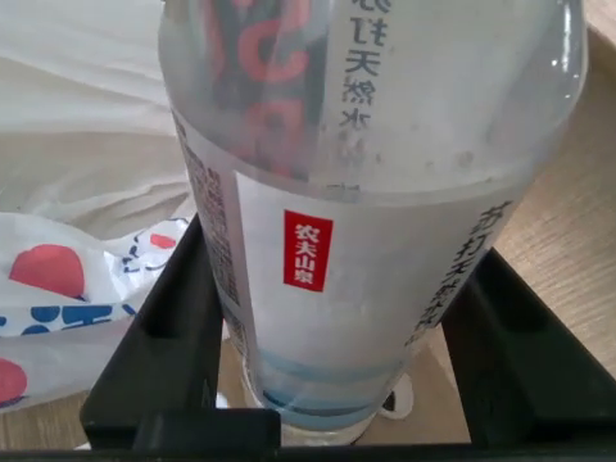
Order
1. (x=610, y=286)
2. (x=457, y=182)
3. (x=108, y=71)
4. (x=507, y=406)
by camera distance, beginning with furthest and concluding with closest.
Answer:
(x=610, y=286) > (x=108, y=71) > (x=507, y=406) > (x=457, y=182)

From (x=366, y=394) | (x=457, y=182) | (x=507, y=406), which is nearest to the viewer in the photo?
(x=457, y=182)

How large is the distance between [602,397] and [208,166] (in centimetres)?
7.3

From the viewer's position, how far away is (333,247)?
0.202 ft

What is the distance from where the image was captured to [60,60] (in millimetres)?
202

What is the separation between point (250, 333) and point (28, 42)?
0.194m

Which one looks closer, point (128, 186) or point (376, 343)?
point (376, 343)

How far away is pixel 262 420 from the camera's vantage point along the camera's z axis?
62mm

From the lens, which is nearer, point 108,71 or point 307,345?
point 307,345

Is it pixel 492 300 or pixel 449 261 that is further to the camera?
pixel 492 300

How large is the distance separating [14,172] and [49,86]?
48 mm

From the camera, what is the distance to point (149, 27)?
0.210m

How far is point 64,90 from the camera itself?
20.9 cm

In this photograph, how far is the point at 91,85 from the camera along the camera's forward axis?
0.214 metres

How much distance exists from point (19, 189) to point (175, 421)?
0.679ft

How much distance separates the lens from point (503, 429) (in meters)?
0.078

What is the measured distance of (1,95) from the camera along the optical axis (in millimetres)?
197

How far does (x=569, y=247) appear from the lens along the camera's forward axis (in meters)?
0.300

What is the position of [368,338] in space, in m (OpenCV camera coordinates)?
(0.012, 0.021, 0.083)

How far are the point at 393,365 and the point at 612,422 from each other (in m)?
0.041

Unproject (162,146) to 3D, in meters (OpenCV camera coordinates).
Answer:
(-0.088, -0.051, 0.248)

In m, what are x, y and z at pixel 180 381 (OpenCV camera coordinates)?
(-0.021, 0.025, 0.069)

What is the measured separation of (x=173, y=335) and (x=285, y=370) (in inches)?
1.17
